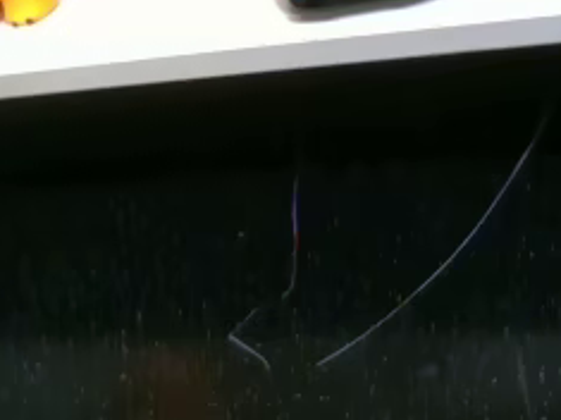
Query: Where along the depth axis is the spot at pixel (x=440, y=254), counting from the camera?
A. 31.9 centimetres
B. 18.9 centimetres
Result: A.
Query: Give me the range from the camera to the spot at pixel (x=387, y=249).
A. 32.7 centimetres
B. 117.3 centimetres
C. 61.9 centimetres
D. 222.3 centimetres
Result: A.
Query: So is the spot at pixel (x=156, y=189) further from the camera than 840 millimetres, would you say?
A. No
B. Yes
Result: A.
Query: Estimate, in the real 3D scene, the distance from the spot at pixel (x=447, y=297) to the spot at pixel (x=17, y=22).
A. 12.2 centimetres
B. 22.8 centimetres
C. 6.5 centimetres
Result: B.
